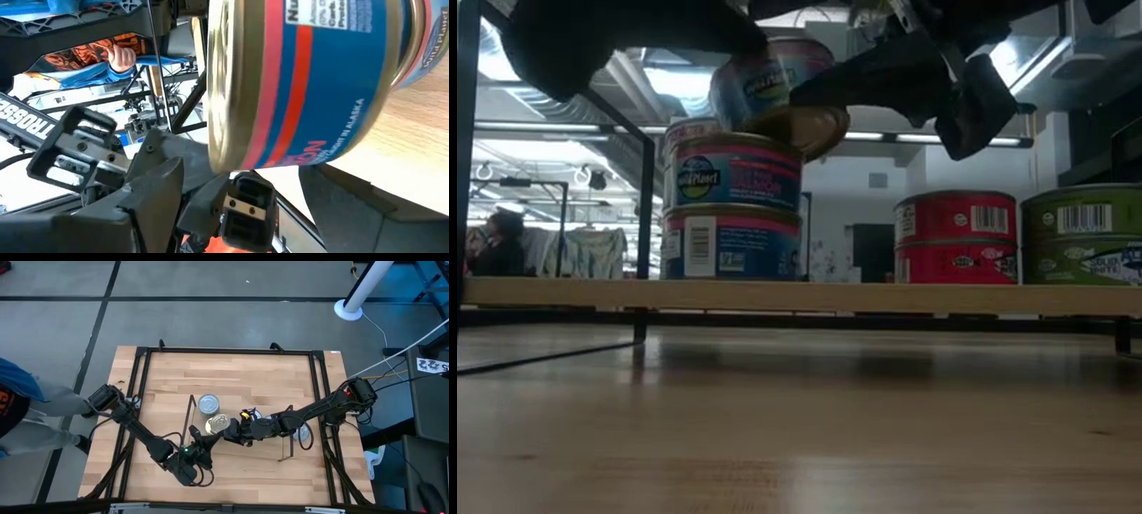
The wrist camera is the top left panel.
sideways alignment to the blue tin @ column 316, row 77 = Right 16mm.
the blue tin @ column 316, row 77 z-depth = 66mm.
